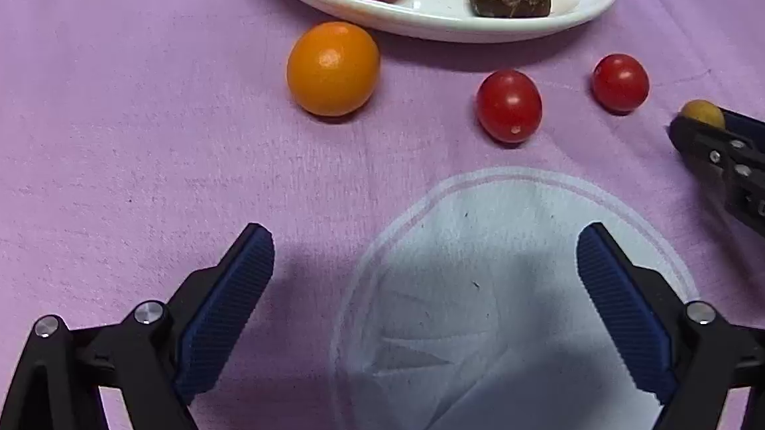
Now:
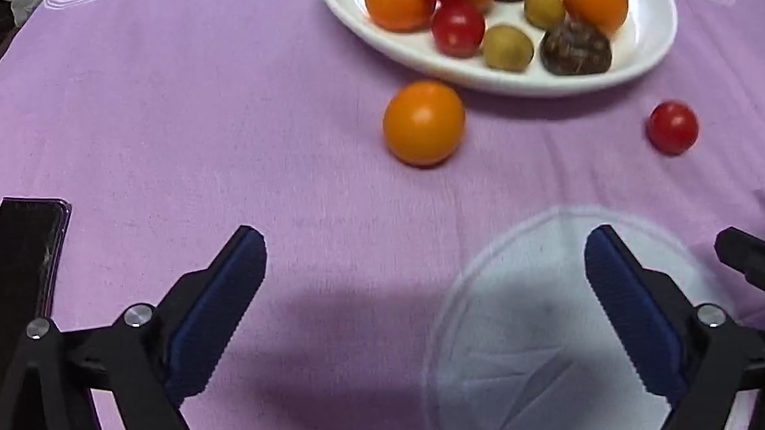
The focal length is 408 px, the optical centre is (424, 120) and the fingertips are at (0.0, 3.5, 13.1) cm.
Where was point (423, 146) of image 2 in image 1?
[331, 95]
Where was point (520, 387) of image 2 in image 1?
[447, 379]
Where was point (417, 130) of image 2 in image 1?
[324, 77]
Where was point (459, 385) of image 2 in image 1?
[373, 376]
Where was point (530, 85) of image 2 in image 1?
[457, 28]
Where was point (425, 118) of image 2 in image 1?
[332, 63]
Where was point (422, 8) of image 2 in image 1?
out of view
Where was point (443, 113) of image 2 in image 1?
[354, 58]
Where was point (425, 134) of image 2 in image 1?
[332, 81]
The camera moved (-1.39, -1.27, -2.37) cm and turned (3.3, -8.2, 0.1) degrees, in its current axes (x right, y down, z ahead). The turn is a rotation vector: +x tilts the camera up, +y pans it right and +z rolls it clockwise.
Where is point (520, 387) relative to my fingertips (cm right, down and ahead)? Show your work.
Match in image 1: (447, 379)
Lens distortion: too large to triangulate
Depth ≈ 13.3 cm
Right of the camera ≈ 3.8 cm
Down from the camera ≈ 10.6 cm
Offset = (right, down, depth) - fingertips = (3.8, 10.6, 13.3) - (0.0, 3.5, 13.1) = (3.8, 7.1, 0.2) cm
Between the fingers? no
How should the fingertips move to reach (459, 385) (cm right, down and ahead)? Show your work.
Match in image 1: (373, 376)
Lens distortion: too large to triangulate
Depth ≈ 13.4 cm
Right of the camera ≈ 1.3 cm
Down from the camera ≈ 10.3 cm
Offset = (right, down, depth) - fingertips = (1.3, 10.3, 13.4) - (0.0, 3.5, 13.1) = (1.3, 6.8, 0.3) cm
Between the fingers? no
